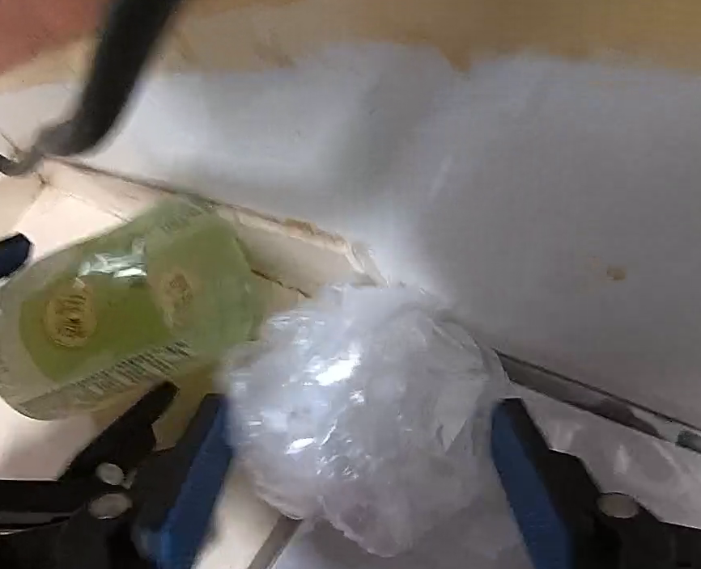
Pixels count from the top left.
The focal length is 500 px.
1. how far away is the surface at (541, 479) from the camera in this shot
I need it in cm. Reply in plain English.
The surface at (541, 479) lies at roughly 7.9 cm from the camera.
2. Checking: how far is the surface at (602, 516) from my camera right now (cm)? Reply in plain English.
From where the picture was taken, the surface at (602, 516) is about 6.7 cm away.
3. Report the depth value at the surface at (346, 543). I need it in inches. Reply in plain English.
Looking through the camera, the surface at (346, 543) is about 4.8 in away.
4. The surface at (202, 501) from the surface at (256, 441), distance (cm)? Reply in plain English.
The vector from the surface at (202, 501) to the surface at (256, 441) has a length of 2.3 cm.
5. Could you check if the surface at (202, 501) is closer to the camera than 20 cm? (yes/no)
Yes
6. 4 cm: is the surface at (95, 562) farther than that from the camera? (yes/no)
Yes
